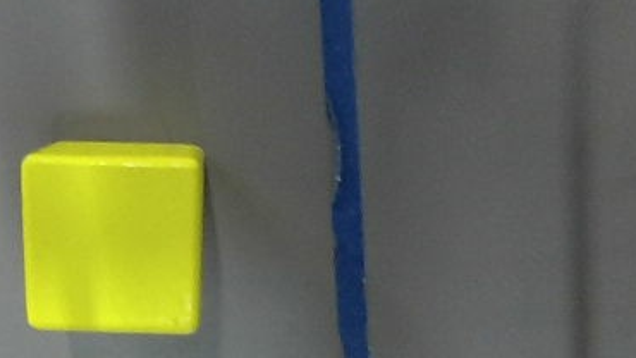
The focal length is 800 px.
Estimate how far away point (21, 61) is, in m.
0.26
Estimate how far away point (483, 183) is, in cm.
26.7
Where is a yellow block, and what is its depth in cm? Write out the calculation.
Pixel: (112, 238)
Edge pixels: (23, 238), (203, 238)
Size in pixels = 203 − 23 = 180 px
Physical size ≈ 5.1 cm
Distance = focal length × physical size / size in pixels = 800 × 5.1 / 180 = 22.7 cm
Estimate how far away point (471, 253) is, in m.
0.27
